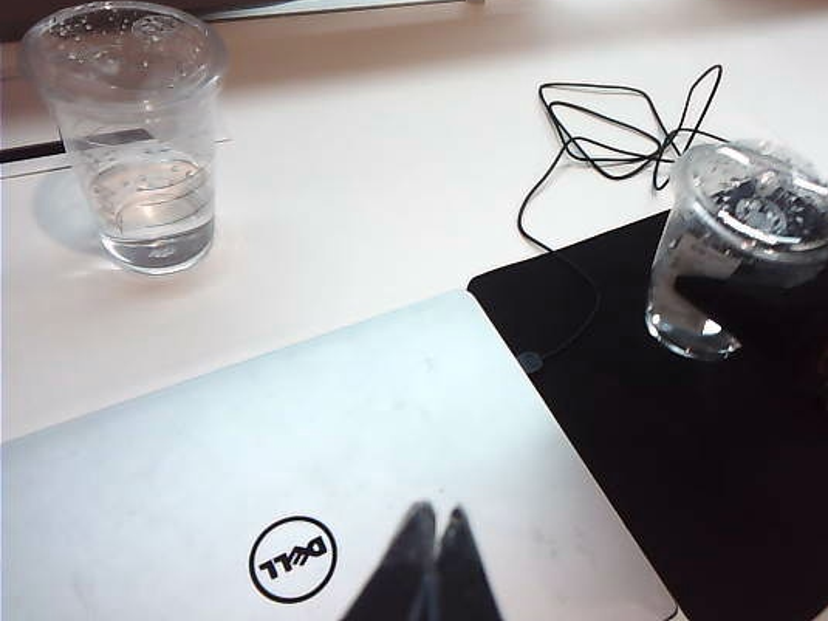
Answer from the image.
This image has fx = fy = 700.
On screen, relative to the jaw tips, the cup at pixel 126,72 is higher.
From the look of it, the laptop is 354 mm from the camera.
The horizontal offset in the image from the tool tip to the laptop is 126 mm left.
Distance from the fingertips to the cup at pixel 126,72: 343 mm.
